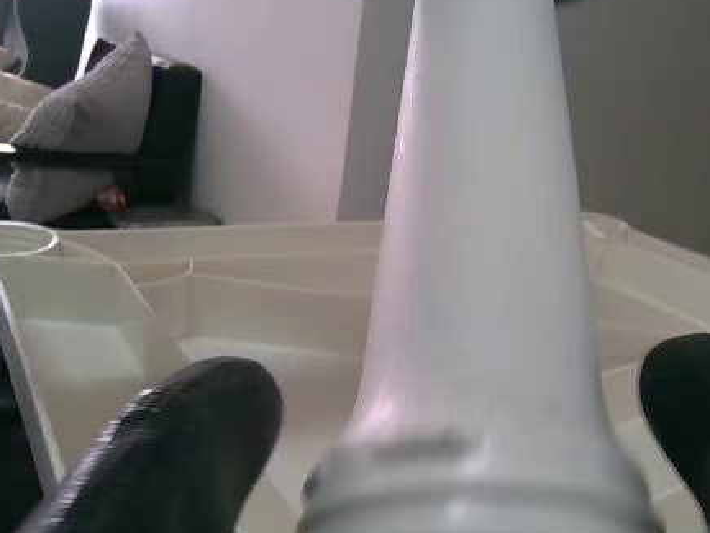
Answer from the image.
<question>How much distance separates the camera from the spot at 355,435, in centimeters? No need to be exact. Reply in plain English.</question>
<answer>The spot at 355,435 lies at roughly 8 cm from the camera.</answer>
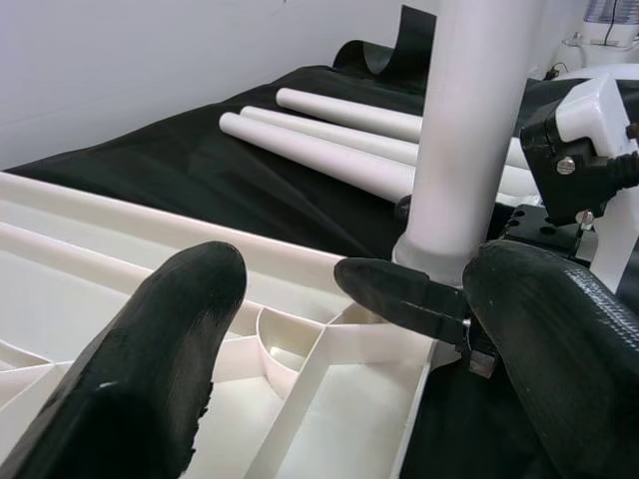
<question>How much distance separates the camera from the spot at 95,140, in centimeters? No need to be exact. Reply in plain English.</question>
<answer>The spot at 95,140 lies at roughly 51 cm from the camera.</answer>
